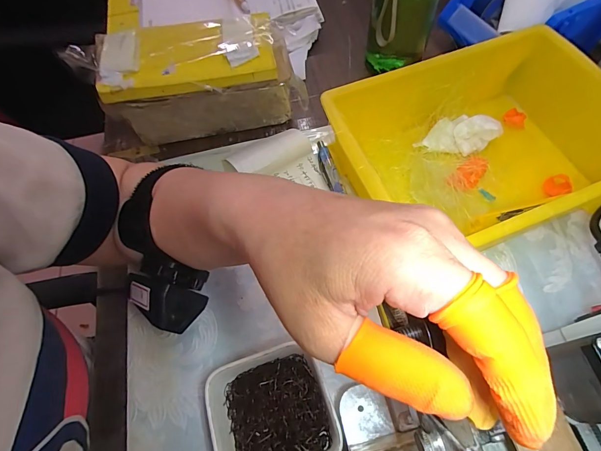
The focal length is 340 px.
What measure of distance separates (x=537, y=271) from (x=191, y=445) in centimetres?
31.2

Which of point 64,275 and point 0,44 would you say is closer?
point 64,275

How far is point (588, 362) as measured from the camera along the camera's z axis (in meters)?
0.16

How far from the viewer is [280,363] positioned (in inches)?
9.94

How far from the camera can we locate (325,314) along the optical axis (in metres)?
0.11

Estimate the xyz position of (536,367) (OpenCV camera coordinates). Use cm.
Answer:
(6.4, 3.9, 8.8)

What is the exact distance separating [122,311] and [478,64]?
39.5 cm

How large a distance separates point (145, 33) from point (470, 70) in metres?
0.31

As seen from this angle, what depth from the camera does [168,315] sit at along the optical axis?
225mm

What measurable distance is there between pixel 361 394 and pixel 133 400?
172 mm

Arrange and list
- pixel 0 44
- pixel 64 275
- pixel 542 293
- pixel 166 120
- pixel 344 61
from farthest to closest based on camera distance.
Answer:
pixel 0 44 → pixel 344 61 → pixel 64 275 → pixel 166 120 → pixel 542 293

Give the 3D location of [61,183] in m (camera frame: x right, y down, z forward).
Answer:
(-0.136, -0.024, 0.204)

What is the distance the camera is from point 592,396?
0.16m

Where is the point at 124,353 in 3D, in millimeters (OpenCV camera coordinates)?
(-143, 105, 283)

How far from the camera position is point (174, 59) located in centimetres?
31.3

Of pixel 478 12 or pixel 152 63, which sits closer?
pixel 152 63

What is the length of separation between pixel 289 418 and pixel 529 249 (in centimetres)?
24.9

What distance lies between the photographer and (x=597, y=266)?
0.931ft

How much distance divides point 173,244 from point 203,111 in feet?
0.62

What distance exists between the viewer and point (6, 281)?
18.7 centimetres

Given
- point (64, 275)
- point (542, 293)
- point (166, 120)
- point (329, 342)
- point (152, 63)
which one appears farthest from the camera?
point (64, 275)

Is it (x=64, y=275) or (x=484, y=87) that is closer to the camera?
(x=484, y=87)

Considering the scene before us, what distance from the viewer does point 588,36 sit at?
1.262 ft
